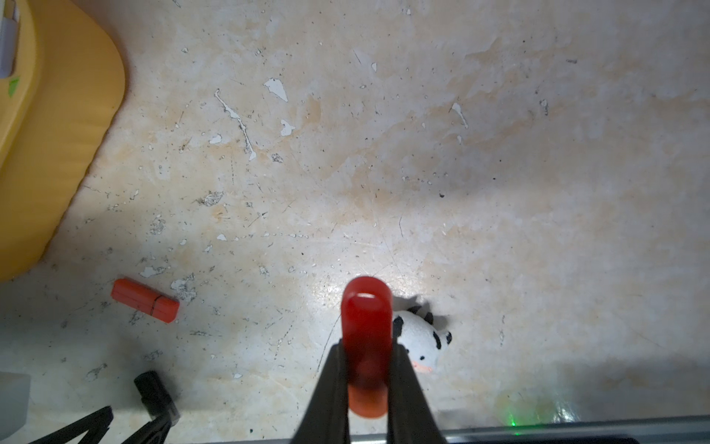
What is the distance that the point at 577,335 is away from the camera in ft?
0.70

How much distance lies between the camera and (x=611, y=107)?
0.19 meters

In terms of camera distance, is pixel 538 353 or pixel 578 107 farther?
pixel 538 353

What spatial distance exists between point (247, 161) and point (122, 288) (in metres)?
0.15

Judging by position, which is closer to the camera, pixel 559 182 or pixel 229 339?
pixel 559 182

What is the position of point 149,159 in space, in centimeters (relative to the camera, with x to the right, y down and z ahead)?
(-17.4, -4.6, 20.6)

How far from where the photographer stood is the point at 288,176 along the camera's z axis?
204 mm

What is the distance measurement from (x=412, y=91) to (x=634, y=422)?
13.21 inches

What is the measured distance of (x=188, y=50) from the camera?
0.632 ft

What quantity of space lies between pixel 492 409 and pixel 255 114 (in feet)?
1.03

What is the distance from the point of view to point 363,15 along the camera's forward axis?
0.606ft

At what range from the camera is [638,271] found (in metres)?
0.20

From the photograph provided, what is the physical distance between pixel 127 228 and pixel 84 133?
74mm

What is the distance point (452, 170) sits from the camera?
7.82 inches

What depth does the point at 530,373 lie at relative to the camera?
0.22 meters

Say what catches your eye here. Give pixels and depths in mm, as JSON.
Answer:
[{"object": "cow toy", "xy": [418, 342], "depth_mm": 193}, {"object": "red flash drive", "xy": [367, 326], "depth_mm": 72}]

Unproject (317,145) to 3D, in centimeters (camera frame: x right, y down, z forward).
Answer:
(-3.4, -5.5, 19.9)

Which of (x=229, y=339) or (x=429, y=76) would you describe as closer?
(x=429, y=76)
